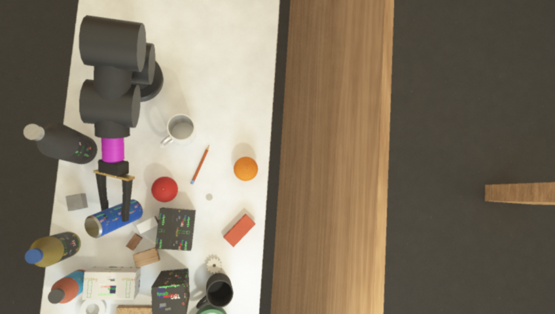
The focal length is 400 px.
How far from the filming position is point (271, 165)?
1893 millimetres

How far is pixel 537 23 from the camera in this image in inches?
87.67

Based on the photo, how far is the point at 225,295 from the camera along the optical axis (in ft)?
3.493

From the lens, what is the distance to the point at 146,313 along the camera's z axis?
100.6 cm

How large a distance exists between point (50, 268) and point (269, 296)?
105.0cm

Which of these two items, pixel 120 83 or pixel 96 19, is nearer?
pixel 96 19

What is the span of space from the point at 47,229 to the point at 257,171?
114.9cm

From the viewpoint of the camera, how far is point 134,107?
2.847 feet

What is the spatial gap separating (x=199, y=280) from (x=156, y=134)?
16.10 inches

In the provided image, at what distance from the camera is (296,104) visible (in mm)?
1624

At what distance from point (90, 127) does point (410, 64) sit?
1.607 metres

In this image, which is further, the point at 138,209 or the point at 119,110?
the point at 138,209

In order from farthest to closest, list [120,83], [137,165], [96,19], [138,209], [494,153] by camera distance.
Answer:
[494,153], [137,165], [138,209], [120,83], [96,19]

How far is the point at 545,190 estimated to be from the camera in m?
1.699

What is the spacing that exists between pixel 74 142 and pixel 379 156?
64.9 centimetres

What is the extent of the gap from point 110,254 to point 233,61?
613mm

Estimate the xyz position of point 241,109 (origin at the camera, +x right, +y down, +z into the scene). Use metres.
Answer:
(-0.100, -0.134, 1.125)

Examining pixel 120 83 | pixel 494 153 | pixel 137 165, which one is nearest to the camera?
pixel 120 83

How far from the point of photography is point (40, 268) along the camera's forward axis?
5.517ft

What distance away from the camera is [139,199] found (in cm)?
105.5

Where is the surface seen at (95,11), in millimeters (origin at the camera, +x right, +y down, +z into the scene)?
(-492, -394, 1081)

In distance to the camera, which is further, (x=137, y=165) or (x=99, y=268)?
(x=137, y=165)

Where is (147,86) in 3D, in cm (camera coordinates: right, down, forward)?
(-34.2, -18.7, 105.2)
